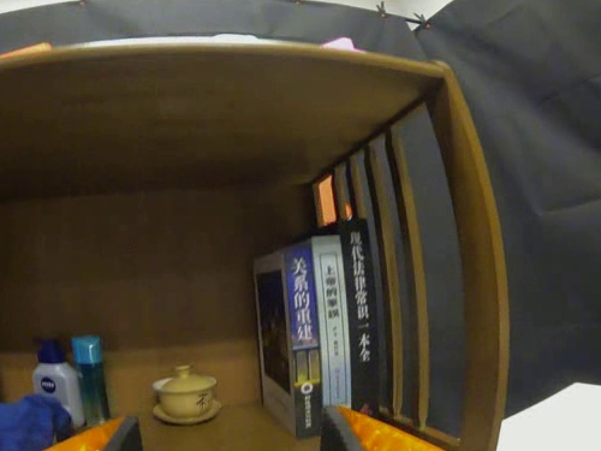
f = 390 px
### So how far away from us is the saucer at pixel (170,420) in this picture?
about 41.3 centimeters

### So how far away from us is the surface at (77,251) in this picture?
about 49.6 centimeters

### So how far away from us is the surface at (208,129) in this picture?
about 37.0 centimeters

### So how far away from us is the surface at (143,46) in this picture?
about 22.8 centimeters

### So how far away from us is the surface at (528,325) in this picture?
about 97.1 centimeters

